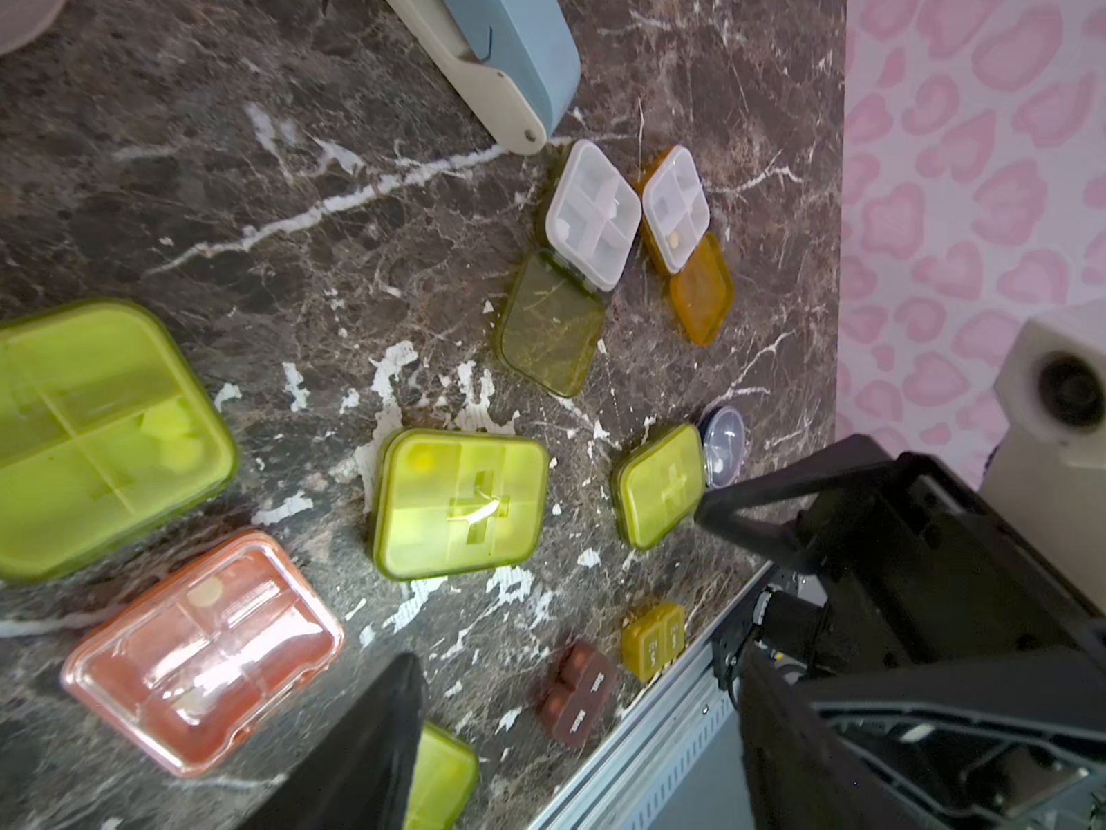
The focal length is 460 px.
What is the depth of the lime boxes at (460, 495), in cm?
22.5
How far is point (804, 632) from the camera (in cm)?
49.6
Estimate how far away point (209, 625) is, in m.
0.176
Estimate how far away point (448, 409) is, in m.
0.253
